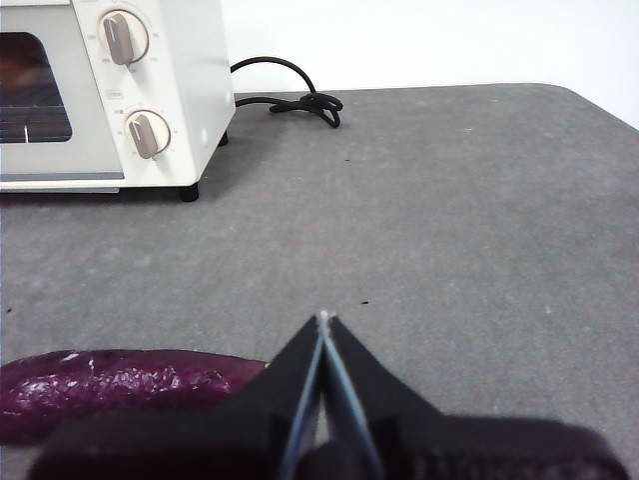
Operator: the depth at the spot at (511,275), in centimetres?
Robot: Close to 34 cm.
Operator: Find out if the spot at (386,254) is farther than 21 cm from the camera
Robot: yes
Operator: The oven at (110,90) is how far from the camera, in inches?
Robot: It's roughly 14 in from the lens.
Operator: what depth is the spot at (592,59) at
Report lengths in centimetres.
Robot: Approximately 73 cm.
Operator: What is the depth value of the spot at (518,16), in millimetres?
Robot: 695 mm, roughly.
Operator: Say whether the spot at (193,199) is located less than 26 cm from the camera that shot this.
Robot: no
